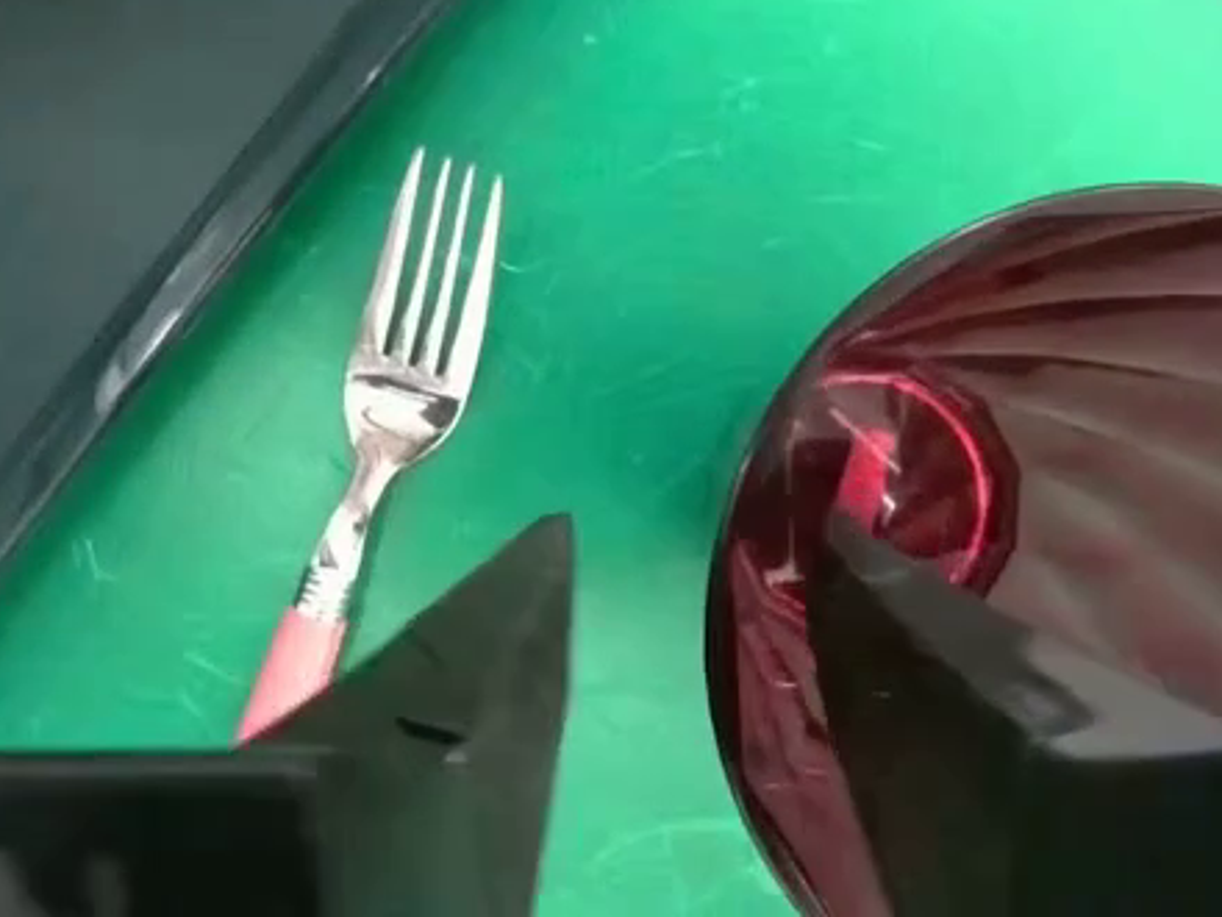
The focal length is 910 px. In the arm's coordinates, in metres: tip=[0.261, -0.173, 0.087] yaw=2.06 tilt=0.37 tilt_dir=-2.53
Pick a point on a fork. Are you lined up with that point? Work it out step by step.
Fork: at (409, 379)
Going straight down, the gripper lands at: (689, 499)
Gap right in the picture ~ -0.061 m
Gap up in the picture ~ 0.027 m
Picture right, in the arm's axes = (cos(yaw), sin(yaw)) = (cos(2.06), sin(2.06)) = (-0.470, 0.883)
Picture up, in the arm's axes = (-sin(yaw), cos(yaw)) = (-0.883, -0.470)
Move = gap right * picture right + gap up * picture up = -0.061 * (-0.470, 0.883) + 0.027 * (-0.883, -0.470) = (0.005, -0.067) m
Target = tip + move = (0.261, -0.173) + (0.005, -0.067) = (0.266, -0.240) m
Distance to move = sqrt(0.005**2 + (-0.067)**2) = 0.067 m
Lined up (within 0.02 m)? 0.067 >= 0.02, so no
